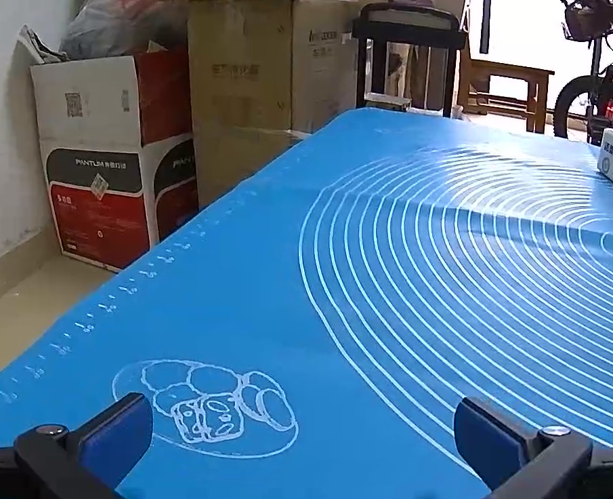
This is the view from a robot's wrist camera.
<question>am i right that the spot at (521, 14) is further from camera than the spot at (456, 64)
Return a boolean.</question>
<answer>True</answer>
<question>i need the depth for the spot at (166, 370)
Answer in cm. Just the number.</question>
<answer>20.9</answer>
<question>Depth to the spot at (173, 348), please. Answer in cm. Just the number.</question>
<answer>22.3</answer>
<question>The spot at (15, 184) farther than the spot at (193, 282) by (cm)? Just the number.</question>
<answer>79.2</answer>
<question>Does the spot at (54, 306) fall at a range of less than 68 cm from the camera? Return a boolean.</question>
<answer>False</answer>
